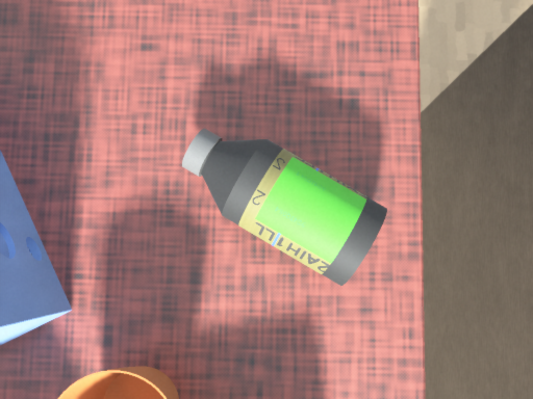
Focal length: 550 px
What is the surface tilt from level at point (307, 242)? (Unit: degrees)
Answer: 38
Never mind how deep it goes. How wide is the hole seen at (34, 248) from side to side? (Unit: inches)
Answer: 0.7
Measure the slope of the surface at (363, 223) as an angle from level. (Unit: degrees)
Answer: 18
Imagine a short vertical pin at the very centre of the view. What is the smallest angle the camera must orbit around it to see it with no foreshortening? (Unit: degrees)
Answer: 83
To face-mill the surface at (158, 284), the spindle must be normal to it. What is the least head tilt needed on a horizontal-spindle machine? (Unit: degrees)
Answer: 90
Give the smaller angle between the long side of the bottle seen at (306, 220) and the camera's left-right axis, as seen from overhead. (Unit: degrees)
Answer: 31
